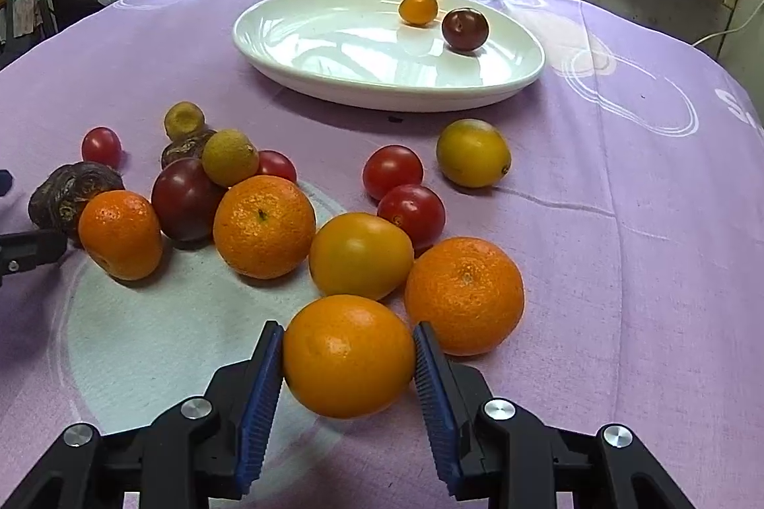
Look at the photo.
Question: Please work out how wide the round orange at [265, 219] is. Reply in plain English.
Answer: Roughly 4.1 cm.

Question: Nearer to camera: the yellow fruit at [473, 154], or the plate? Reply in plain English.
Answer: It's the yellow fruit.

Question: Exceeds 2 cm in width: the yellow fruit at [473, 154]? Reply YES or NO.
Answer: YES

